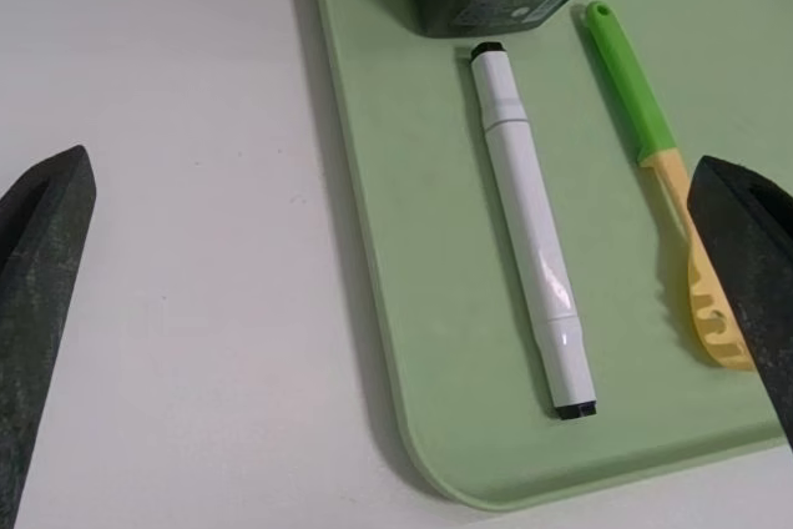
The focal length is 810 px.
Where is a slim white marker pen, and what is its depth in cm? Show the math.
Location: (530, 220)
Edge pixels: (485, 42), (579, 416)
Size in pixels = √((579 - 485)² + (416 - 42)²) = 386 px
Real size ≈ 15.2 cm
Distance from the camera = focal length · real size / size in pixels = 810 · 15.2 / 386 = 31.9 cm
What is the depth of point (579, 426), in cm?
30.4
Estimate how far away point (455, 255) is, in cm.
31.0
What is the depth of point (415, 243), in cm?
30.5
